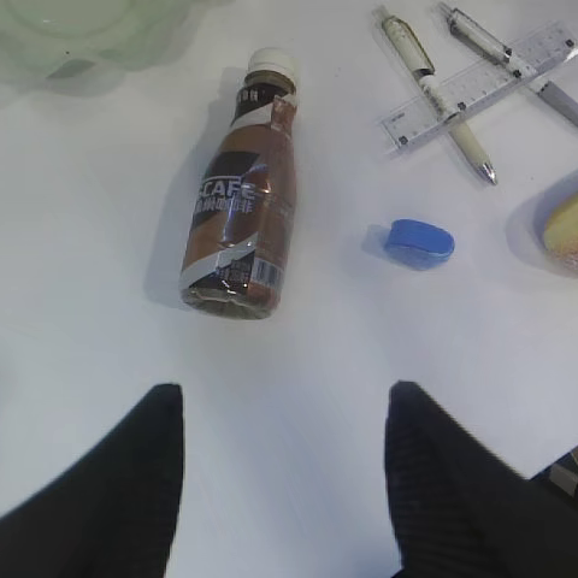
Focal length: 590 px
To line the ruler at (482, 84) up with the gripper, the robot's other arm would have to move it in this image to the left.
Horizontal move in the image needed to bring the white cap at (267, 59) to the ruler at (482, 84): right.
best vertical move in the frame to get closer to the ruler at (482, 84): up
